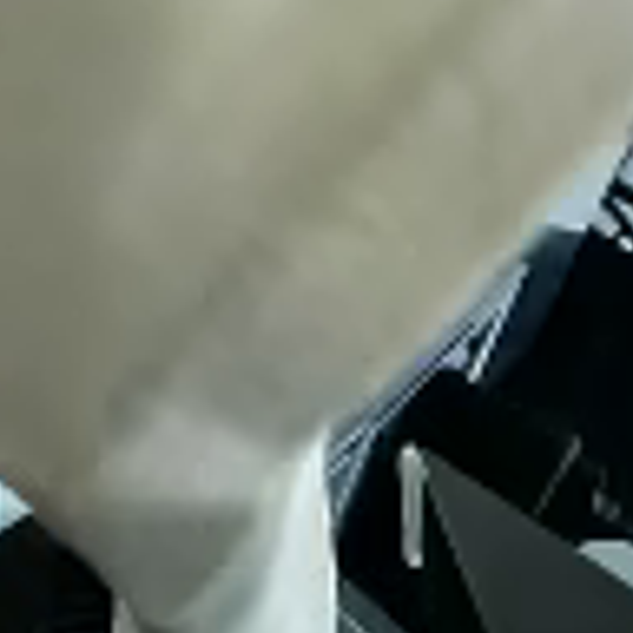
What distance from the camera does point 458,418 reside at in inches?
27.10

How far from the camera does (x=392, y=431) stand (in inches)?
26.79

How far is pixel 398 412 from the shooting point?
0.681 m

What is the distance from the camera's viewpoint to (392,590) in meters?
0.684

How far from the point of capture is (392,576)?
68.3 cm

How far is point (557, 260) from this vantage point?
111.4cm
